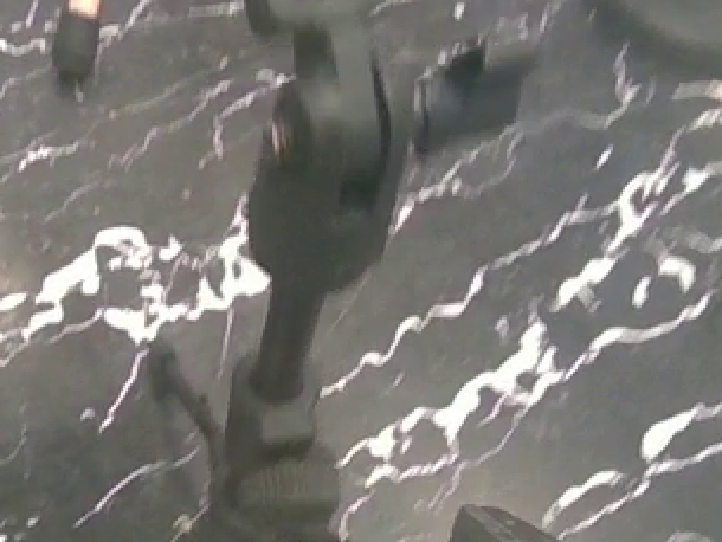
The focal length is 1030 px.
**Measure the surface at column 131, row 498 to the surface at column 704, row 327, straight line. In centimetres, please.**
Roughly 24.2 centimetres in a straight line.

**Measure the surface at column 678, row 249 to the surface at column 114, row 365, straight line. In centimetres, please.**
Roughly 24.2 centimetres in a straight line.

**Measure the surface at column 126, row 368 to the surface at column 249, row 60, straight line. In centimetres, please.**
Roughly 16.9 centimetres in a straight line.

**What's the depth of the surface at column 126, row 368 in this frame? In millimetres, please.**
The surface at column 126, row 368 sits about 389 millimetres away.

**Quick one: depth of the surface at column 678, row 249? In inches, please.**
Roughly 18.3 inches from the viewpoint.

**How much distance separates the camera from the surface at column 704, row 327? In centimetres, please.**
The surface at column 704, row 327 sits about 44.5 centimetres away.

